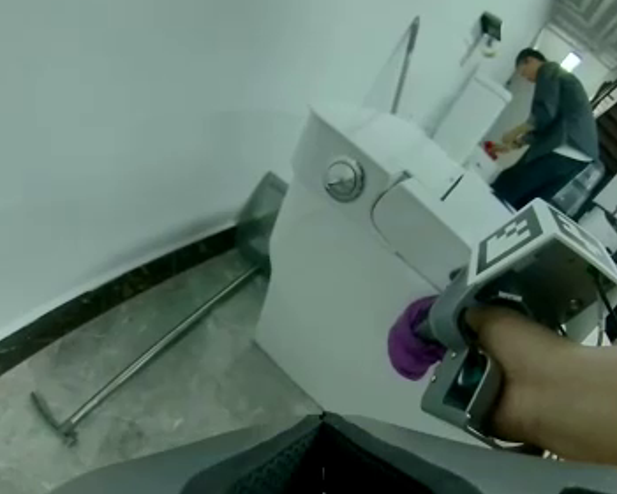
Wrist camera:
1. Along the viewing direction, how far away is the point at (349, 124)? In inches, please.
11.7 in.
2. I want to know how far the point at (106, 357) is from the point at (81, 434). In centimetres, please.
16.0 cm.
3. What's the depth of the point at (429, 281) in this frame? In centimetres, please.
26.7 cm.
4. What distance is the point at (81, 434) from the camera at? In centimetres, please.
31.6 cm.
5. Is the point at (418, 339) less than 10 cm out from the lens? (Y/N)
N.
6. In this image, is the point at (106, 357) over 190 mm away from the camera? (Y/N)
Y.
